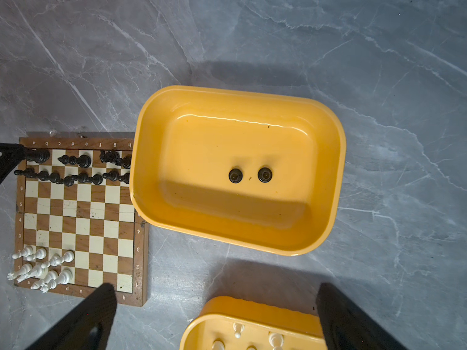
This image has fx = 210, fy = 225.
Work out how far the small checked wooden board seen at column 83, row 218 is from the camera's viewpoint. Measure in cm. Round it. 33
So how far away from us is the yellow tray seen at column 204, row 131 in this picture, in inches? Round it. 12
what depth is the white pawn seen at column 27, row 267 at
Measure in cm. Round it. 34
